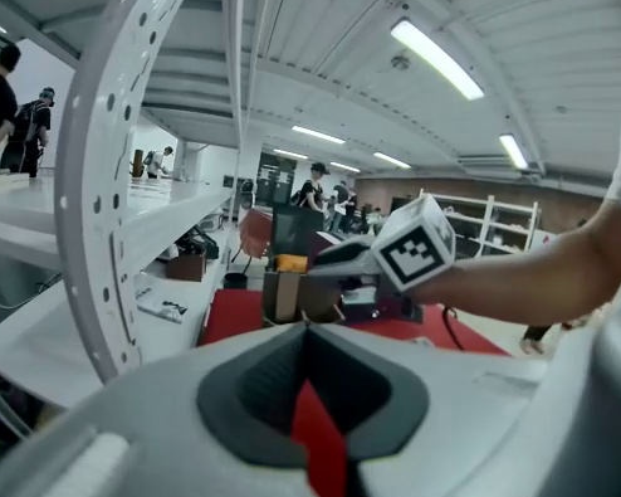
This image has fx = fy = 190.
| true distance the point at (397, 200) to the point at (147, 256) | 590.6 cm |
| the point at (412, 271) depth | 19.0 cm |
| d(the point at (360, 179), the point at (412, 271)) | 658.1 cm |
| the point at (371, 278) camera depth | 23.9 cm |
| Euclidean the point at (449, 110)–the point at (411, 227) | 348.6 cm |
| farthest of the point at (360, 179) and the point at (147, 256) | The point at (360, 179) |
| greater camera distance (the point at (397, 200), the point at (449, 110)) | The point at (397, 200) |
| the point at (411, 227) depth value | 17.3 cm |
